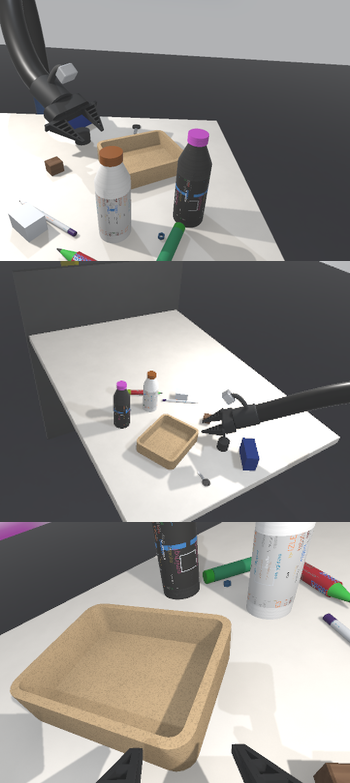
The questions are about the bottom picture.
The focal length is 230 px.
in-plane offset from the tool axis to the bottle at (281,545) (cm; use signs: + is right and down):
[+9.2, -11.1]
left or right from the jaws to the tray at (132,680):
left
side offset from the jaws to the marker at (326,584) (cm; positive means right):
+17.2
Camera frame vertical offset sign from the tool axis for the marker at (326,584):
up
